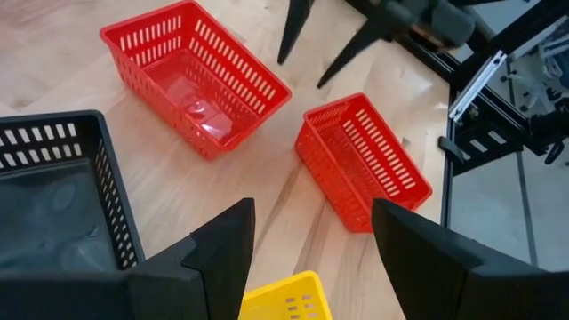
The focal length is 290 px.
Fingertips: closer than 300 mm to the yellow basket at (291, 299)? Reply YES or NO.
YES
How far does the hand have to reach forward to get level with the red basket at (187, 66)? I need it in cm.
approximately 25.4 cm
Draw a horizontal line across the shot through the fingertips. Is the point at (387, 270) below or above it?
below
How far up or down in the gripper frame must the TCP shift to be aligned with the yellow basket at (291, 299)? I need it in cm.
down 13.2 cm
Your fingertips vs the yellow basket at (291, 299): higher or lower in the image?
higher
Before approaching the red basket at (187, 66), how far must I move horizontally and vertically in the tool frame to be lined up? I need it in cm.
left 12.7 cm, up 4.7 cm
